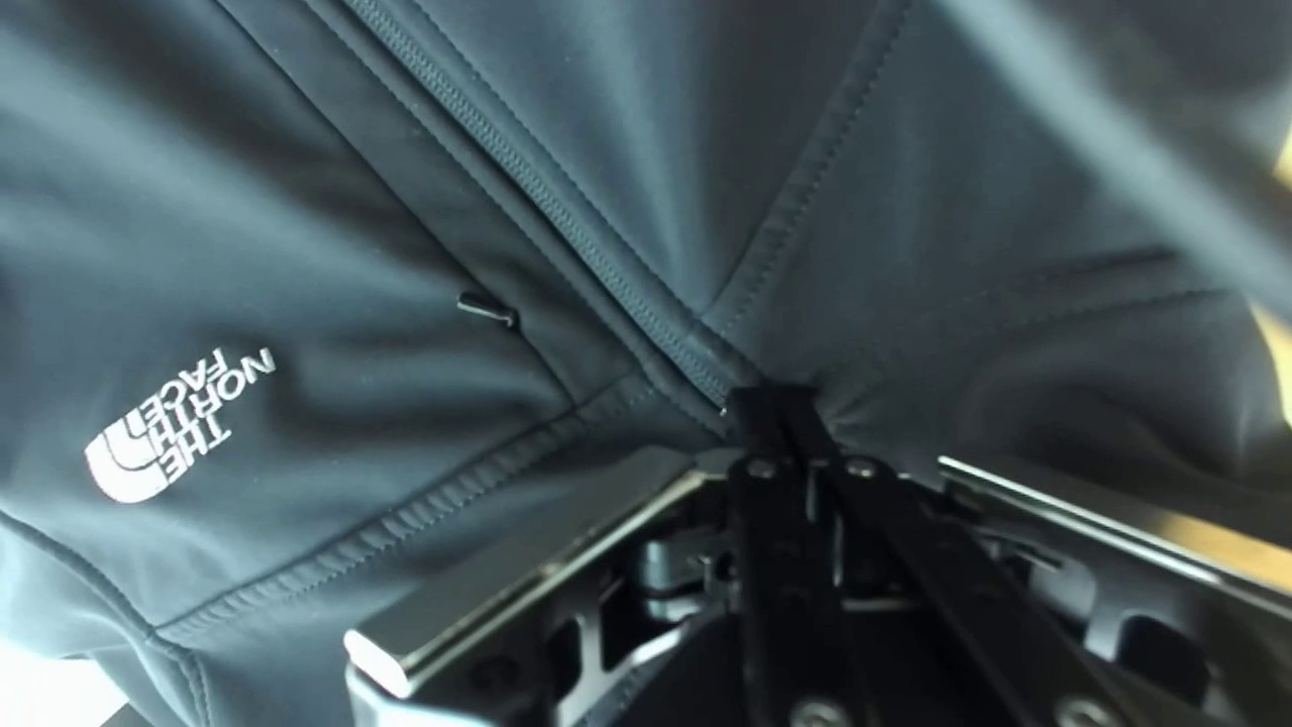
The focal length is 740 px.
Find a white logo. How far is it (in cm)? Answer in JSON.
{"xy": [168, 432], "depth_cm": 20.2}
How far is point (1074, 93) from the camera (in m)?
0.148
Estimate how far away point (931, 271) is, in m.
0.165
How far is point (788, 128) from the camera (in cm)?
16.3
